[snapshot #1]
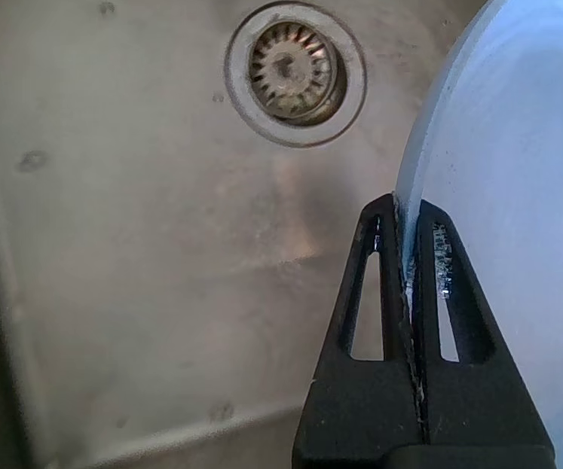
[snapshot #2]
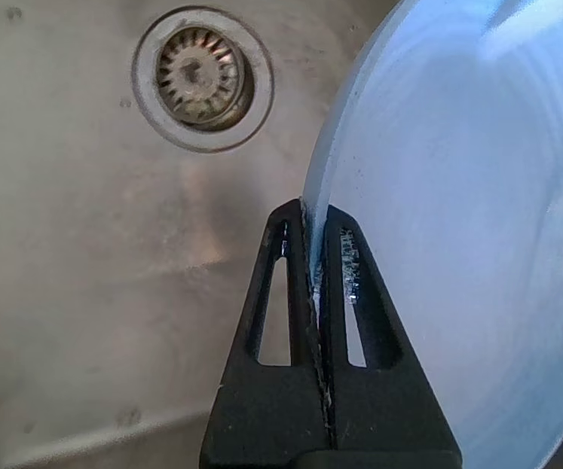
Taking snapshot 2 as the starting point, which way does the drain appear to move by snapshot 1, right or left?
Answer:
right
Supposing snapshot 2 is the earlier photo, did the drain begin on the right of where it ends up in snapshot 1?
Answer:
no
